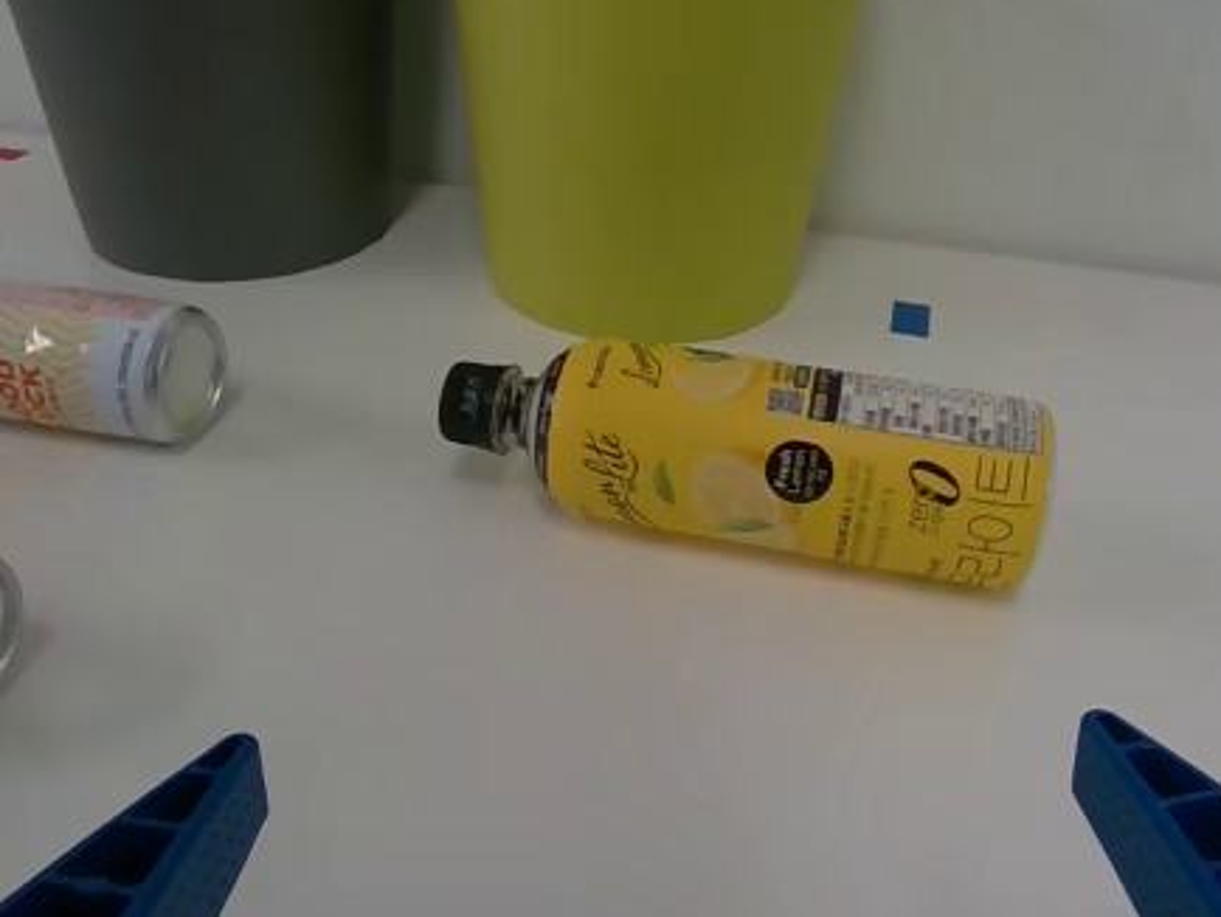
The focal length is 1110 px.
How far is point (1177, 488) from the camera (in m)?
0.443
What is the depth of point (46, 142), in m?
0.693
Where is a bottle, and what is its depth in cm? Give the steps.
Pixel: (761, 454)
Endpoints: (440, 406), (1046, 500)
Size in pixels = √((1046 - 440)² + (500 - 406)²) = 613 px
Physical size ≈ 20.5 cm
Depth = focal length × physical size / size in pixels = 1110 × 20.5 / 613 = 37.1 cm
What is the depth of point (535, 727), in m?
0.315
